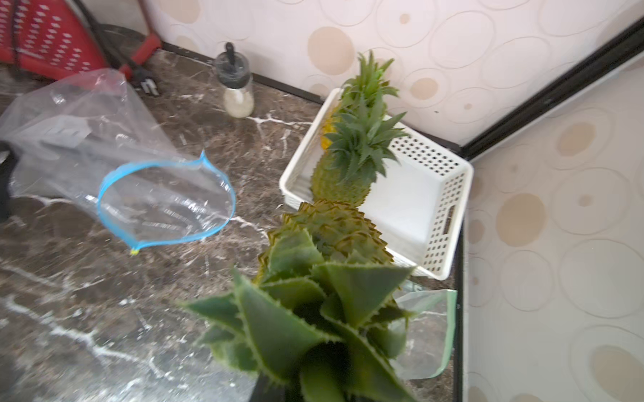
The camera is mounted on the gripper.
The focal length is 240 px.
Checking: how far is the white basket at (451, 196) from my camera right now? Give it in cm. 53.3 centimetres.
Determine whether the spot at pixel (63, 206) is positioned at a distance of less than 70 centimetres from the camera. Yes.
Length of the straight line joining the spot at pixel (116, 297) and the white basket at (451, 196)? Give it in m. 0.657 metres.
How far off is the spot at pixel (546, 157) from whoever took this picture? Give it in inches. 18.8 inches.
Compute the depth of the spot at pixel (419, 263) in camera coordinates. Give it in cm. 51.3 centimetres.
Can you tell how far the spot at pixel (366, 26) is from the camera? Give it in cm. 46.6 centimetres.
